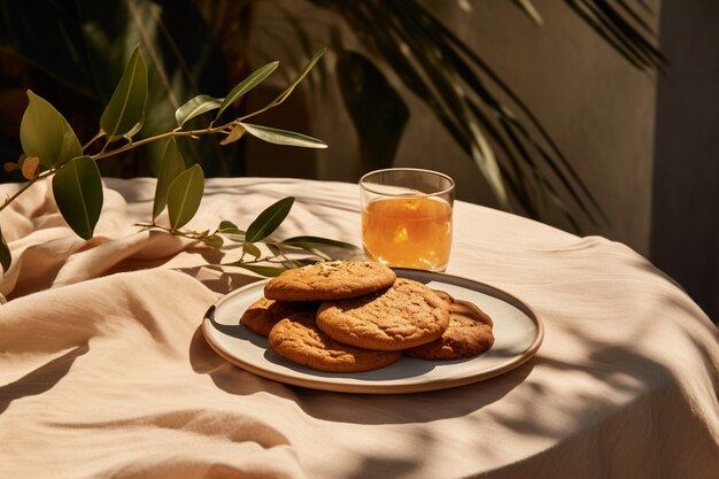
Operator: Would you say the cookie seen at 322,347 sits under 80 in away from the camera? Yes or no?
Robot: Yes
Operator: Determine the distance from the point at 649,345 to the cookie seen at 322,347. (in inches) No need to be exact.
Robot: 11
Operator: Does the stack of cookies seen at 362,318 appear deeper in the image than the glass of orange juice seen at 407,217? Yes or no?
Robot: No
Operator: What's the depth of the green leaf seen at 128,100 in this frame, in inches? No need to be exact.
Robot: 53
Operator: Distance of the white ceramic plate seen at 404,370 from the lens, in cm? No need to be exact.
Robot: 126
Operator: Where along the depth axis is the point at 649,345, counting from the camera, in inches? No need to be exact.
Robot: 53
